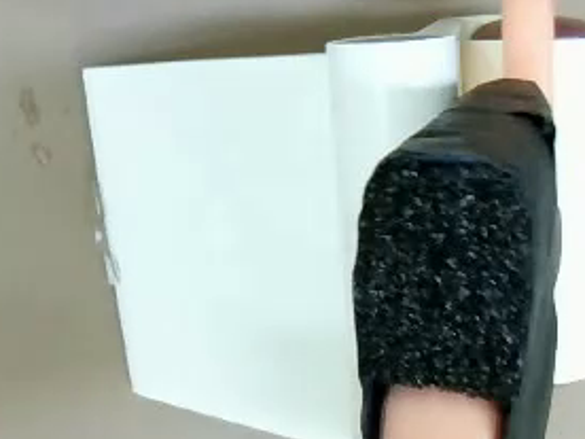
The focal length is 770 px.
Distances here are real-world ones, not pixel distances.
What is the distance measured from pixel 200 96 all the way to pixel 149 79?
0.058 ft

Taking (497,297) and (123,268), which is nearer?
(497,297)

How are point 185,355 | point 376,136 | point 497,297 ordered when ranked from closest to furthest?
point 497,297 → point 376,136 → point 185,355

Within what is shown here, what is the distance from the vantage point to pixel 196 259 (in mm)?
203

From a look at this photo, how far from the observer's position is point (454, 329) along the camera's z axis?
0.088 metres

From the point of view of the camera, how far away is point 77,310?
0.226m

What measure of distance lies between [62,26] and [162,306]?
8.5 centimetres

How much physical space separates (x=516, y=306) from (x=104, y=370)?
0.573 feet

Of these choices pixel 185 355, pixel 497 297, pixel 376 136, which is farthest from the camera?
pixel 185 355

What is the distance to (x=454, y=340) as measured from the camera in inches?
3.46

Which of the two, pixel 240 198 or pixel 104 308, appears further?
pixel 104 308

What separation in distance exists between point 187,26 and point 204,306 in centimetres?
8.1

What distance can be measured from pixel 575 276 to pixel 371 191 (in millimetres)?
145

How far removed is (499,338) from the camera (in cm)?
8.6

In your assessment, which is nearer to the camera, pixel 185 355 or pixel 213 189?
pixel 213 189

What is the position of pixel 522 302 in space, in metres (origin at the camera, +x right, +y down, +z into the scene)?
(0.026, 0.009, 0.084)

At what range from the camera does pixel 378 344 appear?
0.299ft

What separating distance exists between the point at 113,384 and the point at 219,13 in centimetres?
11.9

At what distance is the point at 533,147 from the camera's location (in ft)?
0.339

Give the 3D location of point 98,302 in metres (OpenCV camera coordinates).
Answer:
(-0.059, 0.025, 0.228)

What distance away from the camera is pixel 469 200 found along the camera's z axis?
8.3 centimetres

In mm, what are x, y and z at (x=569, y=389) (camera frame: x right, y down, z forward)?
(115, 69, 300)

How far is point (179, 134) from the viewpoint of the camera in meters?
0.195
